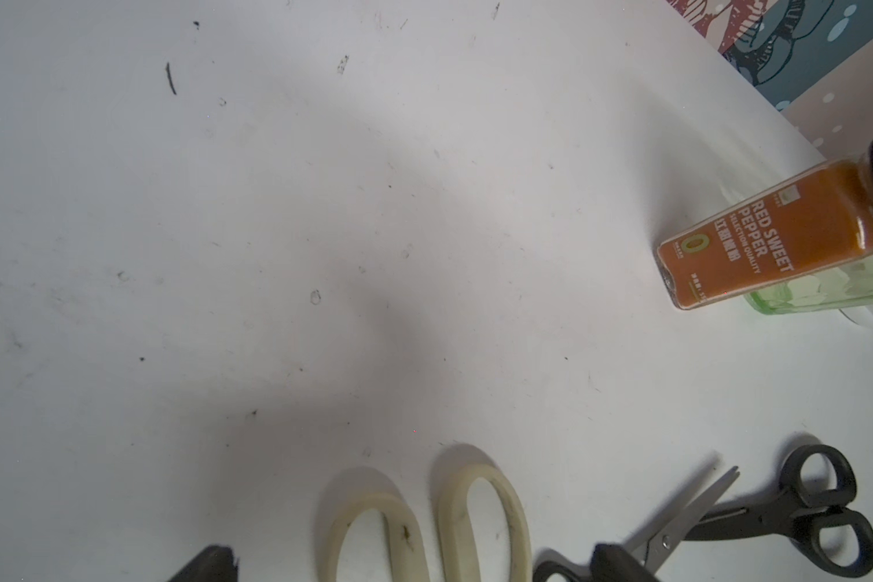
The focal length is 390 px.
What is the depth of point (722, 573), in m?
0.21
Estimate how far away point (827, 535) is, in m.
0.25
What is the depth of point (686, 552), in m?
0.20
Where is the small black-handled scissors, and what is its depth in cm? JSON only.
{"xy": [797, 512], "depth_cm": 23.3}
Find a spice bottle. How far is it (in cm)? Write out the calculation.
Pixel: (839, 211)
Opposite edges: (796, 176), (829, 266)
Apparent size = sqrt((829 - 796)**2 + (266 - 176)**2) = 96 px
Actual size ~ 4.1 cm
Distance from the camera = focal length * actual size / apparent size = 390 * 4.1 / 96 = 16.7 cm
